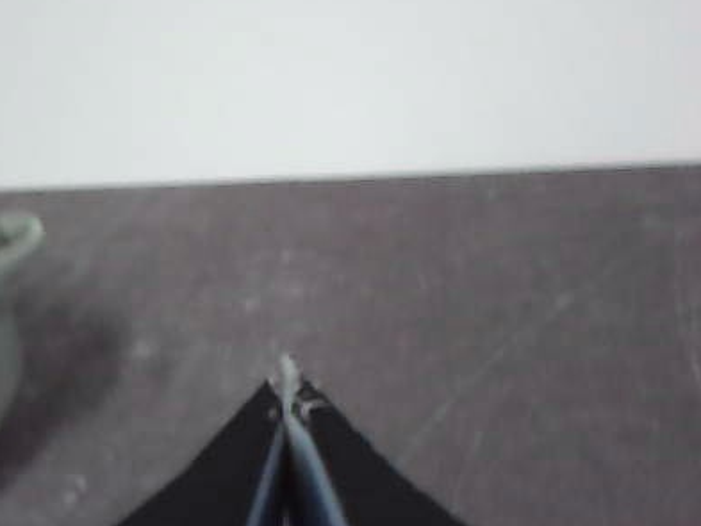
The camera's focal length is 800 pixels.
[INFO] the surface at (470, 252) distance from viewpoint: 62.2 centimetres.
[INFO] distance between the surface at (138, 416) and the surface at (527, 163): 48.3 centimetres.
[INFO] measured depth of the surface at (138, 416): 44.4 centimetres.
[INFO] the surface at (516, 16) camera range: 72.9 centimetres.
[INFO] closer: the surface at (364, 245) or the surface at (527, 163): The surface at (364, 245).
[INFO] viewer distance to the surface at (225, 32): 73.7 centimetres.
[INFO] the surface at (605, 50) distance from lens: 74.1 centimetres.
